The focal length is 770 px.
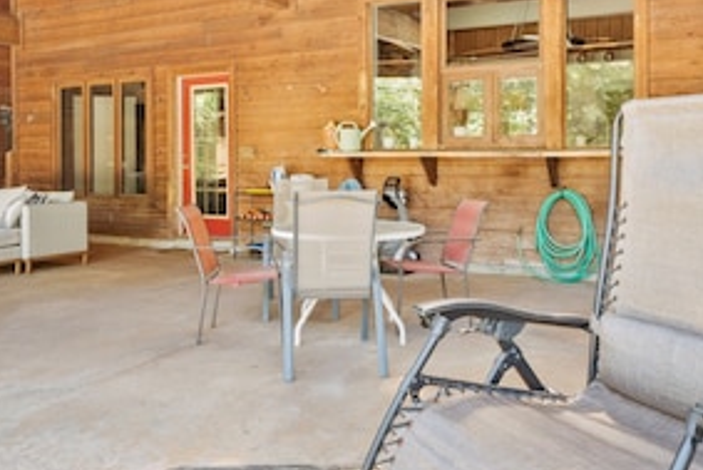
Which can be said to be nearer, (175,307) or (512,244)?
(175,307)

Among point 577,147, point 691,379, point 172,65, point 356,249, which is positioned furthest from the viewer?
point 172,65

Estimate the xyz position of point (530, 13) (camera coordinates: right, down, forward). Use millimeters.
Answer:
(1594, -1984, 6752)

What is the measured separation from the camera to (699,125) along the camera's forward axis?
68.9 inches

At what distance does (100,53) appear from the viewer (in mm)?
9301

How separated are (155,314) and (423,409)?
12.1 feet

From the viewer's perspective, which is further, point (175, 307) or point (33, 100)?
point (33, 100)

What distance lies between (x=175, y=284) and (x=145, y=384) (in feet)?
9.30

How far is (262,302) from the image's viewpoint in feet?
16.7

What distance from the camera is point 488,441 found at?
143 centimetres

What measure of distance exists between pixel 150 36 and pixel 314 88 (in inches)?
97.0

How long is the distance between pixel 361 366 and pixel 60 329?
6.46 ft

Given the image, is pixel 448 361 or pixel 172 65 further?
pixel 172 65

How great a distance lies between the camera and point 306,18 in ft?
25.3

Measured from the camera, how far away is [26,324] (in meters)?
4.72

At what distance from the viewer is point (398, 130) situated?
7.40 metres

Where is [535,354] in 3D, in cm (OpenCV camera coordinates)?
(91, 58, 388)

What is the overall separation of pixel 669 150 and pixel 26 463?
2.18 metres

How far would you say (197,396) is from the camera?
3250 millimetres

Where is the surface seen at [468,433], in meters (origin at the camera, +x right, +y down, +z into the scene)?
(0.22, 0.37, 1.47)

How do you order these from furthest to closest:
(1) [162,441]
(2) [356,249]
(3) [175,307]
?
(3) [175,307] → (2) [356,249] → (1) [162,441]

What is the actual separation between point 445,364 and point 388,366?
0.29 m

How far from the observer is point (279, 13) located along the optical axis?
25.9 feet
